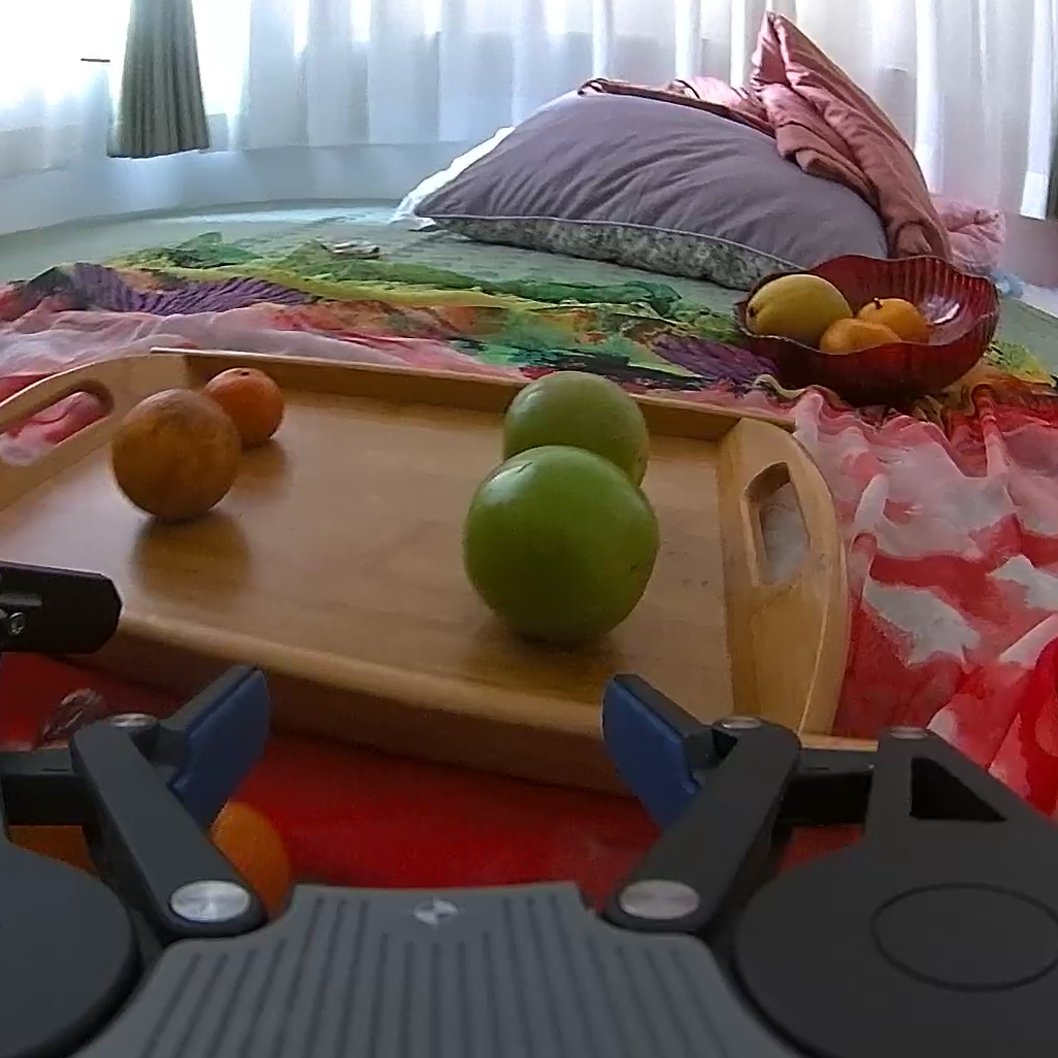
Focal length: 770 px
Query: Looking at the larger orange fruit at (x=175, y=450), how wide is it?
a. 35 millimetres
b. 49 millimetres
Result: b.
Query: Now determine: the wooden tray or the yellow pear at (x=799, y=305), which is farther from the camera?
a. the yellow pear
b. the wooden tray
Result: a.
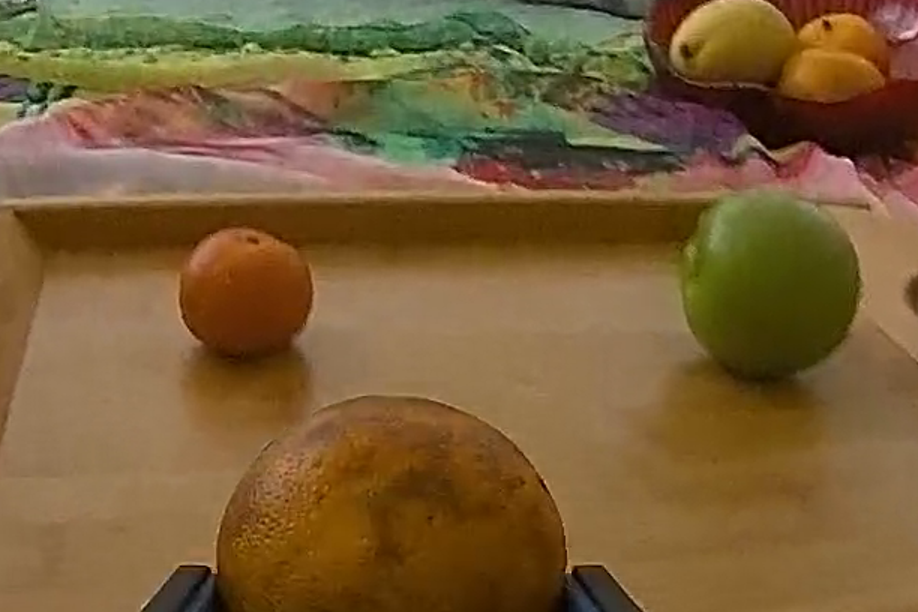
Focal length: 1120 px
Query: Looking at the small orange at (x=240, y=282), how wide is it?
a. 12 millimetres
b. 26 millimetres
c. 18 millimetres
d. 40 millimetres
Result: d.
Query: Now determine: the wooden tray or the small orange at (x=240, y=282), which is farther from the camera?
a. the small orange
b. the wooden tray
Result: a.
